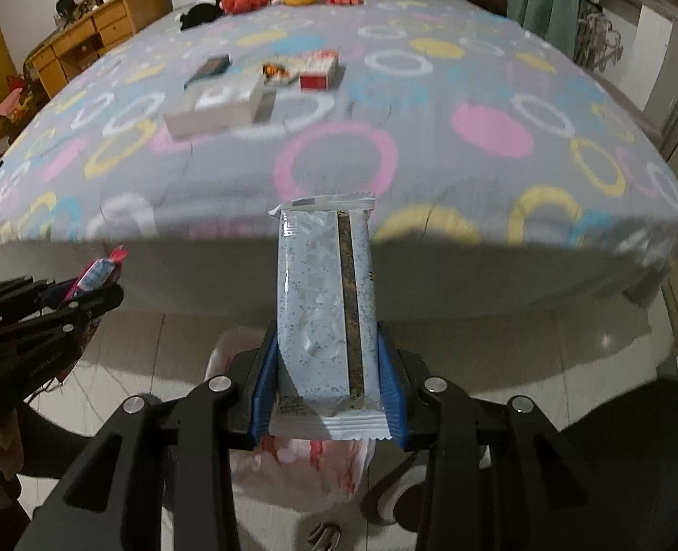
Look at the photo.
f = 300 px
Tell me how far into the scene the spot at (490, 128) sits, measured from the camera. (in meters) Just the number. 0.257
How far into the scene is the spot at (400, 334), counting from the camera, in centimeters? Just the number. 61.6
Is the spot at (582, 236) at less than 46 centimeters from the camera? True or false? True.
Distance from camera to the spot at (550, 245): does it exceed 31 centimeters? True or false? False.
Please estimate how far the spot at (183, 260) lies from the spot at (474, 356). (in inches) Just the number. 23.2
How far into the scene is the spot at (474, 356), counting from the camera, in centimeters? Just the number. 58.6
